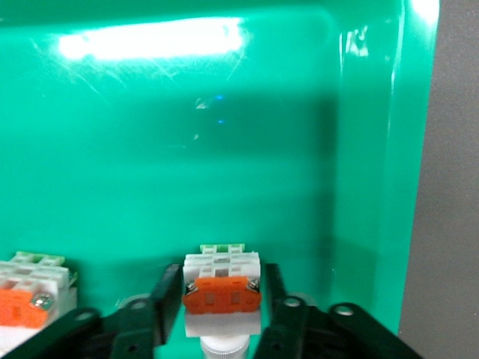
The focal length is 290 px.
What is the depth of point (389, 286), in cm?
13.3
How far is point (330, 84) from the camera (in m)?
0.130
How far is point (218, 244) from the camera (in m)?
0.156
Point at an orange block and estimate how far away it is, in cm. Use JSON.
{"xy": [223, 295], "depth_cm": 13.3}
